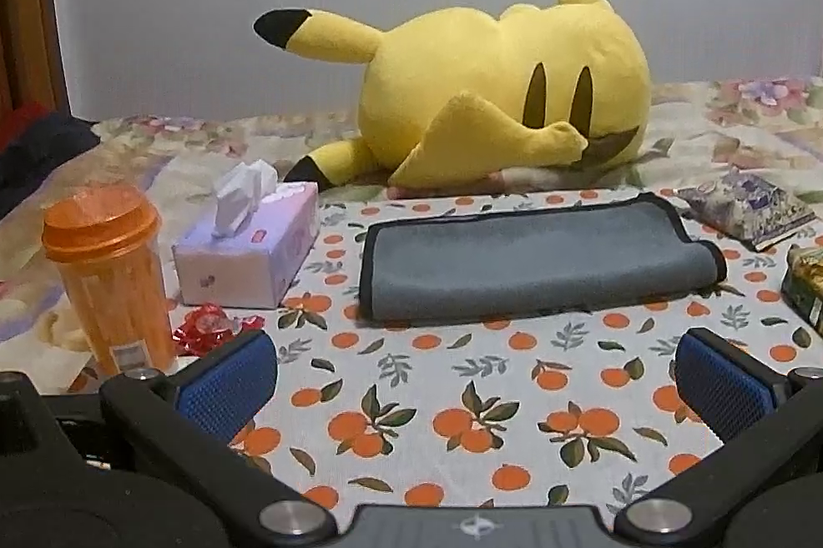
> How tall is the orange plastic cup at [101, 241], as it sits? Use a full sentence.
As it sits, the orange plastic cup at [101, 241] is 134 millimetres tall.
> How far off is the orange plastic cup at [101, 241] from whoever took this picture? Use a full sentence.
The distance between the lens and the orange plastic cup at [101, 241] is 318 millimetres.
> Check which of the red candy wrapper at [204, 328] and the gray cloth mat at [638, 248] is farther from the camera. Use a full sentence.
Out of the red candy wrapper at [204, 328] and the gray cloth mat at [638, 248], the one further from the camera is the gray cloth mat.
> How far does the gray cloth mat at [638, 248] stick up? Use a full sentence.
The gray cloth mat at [638, 248] rises 28 millimetres from the bed.
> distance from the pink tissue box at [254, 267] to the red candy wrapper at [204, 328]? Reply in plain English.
Straight-line distance, the pink tissue box at [254, 267] to the red candy wrapper at [204, 328]: 66 millimetres.
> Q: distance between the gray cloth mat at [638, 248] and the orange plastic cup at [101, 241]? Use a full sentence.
From the gray cloth mat at [638, 248] to the orange plastic cup at [101, 241] it is 424 millimetres.
